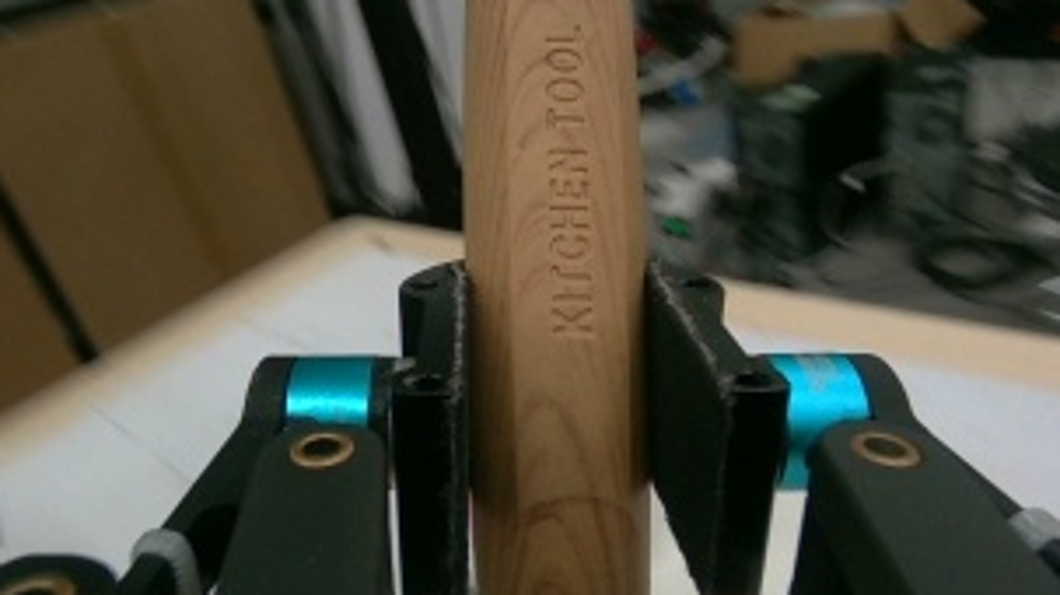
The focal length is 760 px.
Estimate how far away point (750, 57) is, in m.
2.395
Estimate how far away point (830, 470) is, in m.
0.065
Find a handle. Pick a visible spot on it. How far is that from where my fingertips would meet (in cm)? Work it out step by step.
Where the fingertips would meet: pixel (534, 344), depth ~ 11.2 cm
Handle: pixel (554, 232), depth ~ 9.0 cm
Forward = object depth - fingertip depth = 9.0 - 11.2 = -2.2 cm
Right of the fingertips ~ 0.1 cm
Down from the fingertips ~ -1.4 cm
Distance = sqrt(forward**2 + right**2 + down**2) = sqrt((-2.2)**2 + 0.1**2 + (-1.4)**2) = 2.6 cm
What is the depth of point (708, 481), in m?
0.073
